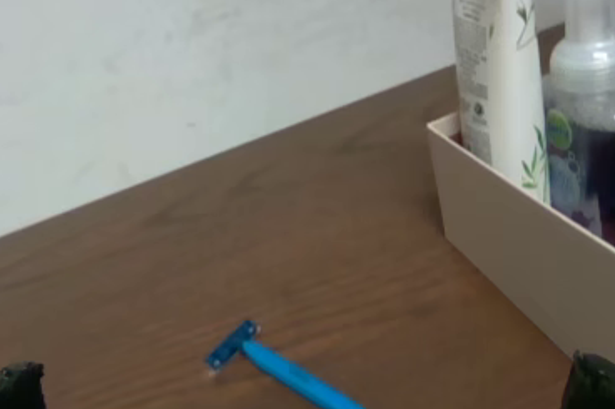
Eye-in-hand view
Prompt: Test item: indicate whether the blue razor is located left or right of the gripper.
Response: Right

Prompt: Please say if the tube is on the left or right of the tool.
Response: Right

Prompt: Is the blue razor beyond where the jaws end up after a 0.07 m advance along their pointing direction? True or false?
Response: True

